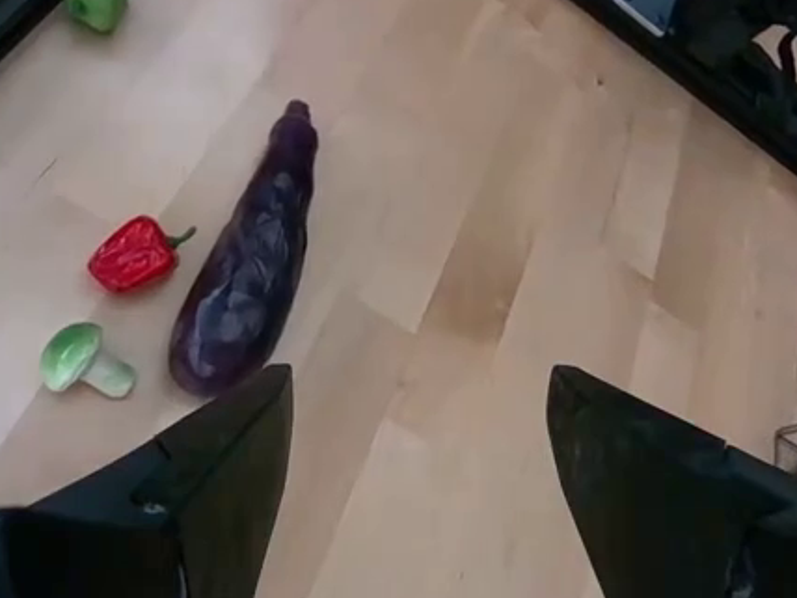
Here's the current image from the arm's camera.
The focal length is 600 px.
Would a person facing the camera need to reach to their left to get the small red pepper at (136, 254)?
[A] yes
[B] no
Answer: [B]
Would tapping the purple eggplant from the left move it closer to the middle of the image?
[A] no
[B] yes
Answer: [B]
